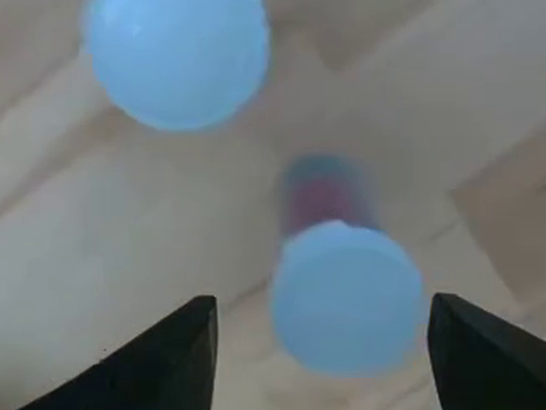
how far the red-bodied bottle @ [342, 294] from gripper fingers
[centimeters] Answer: 1.4 cm
